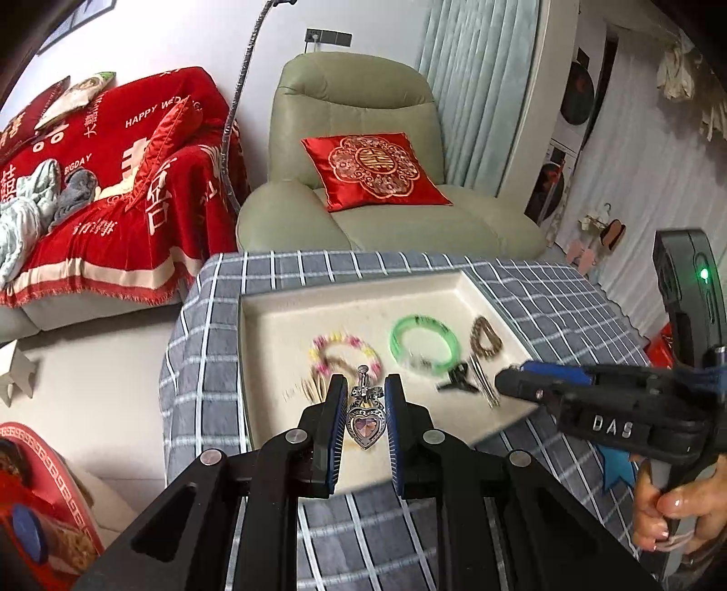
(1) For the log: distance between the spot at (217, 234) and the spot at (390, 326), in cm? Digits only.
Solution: 58.9
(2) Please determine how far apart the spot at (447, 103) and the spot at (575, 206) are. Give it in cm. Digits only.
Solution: 155.6
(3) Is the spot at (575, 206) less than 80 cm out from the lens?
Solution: nope
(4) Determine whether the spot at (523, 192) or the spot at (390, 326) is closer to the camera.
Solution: spot at (390, 326)
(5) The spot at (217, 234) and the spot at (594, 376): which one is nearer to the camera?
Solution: spot at (594, 376)
